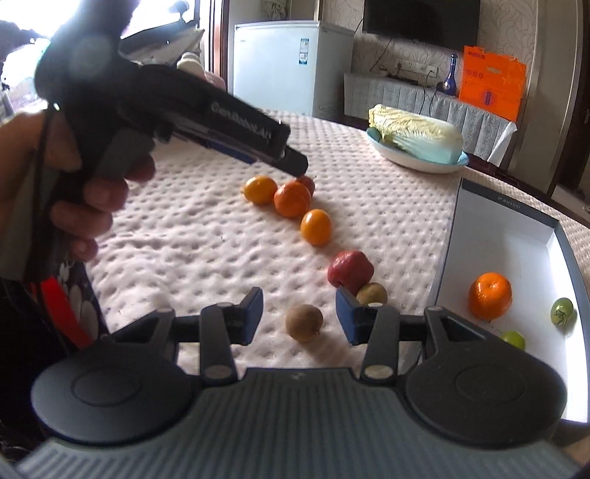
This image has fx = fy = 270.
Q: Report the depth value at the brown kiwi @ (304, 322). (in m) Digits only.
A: 0.167
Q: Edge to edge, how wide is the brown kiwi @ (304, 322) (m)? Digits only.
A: 0.025
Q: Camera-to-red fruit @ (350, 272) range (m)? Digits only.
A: 0.199
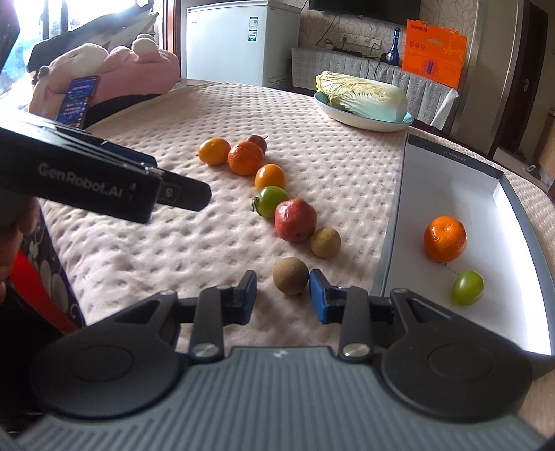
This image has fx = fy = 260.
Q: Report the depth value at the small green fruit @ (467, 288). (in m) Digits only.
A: 0.148
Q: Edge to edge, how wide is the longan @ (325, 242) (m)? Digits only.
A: 0.024
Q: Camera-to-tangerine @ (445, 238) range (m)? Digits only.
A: 0.175
